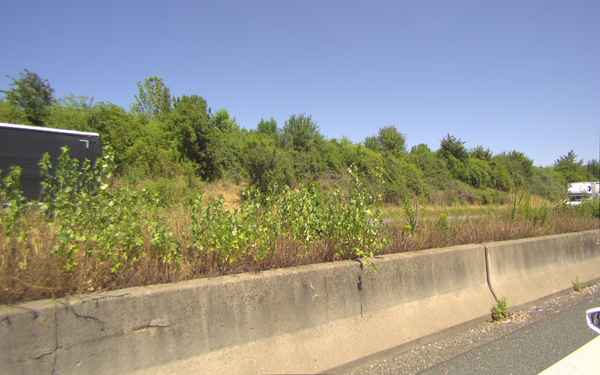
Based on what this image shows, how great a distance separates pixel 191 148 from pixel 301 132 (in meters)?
12.4

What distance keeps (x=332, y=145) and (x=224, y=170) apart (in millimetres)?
13302

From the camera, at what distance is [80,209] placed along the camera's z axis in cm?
222

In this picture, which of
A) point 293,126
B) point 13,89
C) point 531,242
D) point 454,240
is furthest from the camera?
point 293,126

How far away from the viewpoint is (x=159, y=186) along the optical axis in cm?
2092

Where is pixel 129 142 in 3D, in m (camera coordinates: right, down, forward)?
(-6.82, -1.80, 12.12)

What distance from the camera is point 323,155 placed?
34434 mm

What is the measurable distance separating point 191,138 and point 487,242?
2525 centimetres

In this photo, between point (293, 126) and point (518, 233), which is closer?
point (518, 233)

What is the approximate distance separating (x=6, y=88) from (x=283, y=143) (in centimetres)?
2171

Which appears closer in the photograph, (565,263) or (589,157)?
(565,263)

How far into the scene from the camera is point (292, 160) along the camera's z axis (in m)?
31.5

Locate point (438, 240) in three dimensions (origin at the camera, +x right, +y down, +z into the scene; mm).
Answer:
(1647, 594, 3728)

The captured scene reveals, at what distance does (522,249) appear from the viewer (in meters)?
4.45

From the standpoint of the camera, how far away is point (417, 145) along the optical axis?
4598cm

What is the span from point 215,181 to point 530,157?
5808cm

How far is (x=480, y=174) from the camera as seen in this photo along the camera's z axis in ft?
151

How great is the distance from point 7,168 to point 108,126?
25.2 m

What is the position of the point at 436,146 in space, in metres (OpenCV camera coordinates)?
(20.86, -6.49, 47.95)

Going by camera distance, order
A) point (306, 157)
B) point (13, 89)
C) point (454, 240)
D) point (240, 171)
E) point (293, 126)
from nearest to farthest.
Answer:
point (454, 240) → point (13, 89) → point (240, 171) → point (306, 157) → point (293, 126)

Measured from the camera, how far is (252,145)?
1165 inches

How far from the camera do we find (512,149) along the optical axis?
5811cm

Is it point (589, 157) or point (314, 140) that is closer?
point (314, 140)
